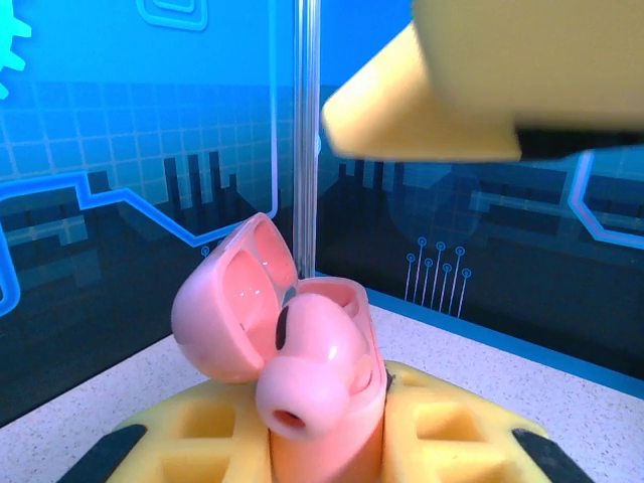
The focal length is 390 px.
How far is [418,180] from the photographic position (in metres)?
0.725

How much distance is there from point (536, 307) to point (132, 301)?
2.170ft

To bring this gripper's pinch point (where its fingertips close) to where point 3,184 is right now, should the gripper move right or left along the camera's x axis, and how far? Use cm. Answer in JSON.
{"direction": "left", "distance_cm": 35.9}

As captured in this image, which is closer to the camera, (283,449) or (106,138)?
(283,449)

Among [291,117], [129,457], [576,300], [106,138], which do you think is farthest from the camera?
[291,117]

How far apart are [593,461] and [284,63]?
2.539 ft

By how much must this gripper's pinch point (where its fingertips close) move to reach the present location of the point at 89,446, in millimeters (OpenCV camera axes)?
(-278, 210, 367)

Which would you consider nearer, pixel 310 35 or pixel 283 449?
pixel 283 449

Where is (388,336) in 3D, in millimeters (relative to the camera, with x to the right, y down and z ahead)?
(116, 166, 681)

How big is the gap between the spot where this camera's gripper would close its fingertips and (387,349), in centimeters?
58.3

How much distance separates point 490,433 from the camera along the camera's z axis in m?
0.061

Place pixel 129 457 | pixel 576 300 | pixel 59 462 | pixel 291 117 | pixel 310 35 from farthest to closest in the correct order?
1. pixel 291 117
2. pixel 310 35
3. pixel 576 300
4. pixel 59 462
5. pixel 129 457

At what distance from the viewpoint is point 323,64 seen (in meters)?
0.765

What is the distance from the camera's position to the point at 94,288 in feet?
1.789

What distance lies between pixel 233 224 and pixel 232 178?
0.088 meters

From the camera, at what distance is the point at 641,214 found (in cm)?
54.5

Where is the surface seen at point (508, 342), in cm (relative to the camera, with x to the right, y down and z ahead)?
(32.8, 17.9, 68.4)

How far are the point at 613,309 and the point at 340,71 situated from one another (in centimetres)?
61.6

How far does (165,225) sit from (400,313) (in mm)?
461

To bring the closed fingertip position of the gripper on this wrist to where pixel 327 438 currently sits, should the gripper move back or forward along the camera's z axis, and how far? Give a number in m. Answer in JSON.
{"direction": "back", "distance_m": 0.034}

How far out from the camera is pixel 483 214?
2.209 feet

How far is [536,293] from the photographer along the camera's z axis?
0.658m

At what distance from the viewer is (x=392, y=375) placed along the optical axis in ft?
0.249

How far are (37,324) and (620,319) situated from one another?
82.8 cm

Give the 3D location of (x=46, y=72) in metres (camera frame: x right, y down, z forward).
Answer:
(-0.317, -0.193, 0.446)

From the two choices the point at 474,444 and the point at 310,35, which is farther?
the point at 310,35

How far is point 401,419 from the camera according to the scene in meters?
0.065
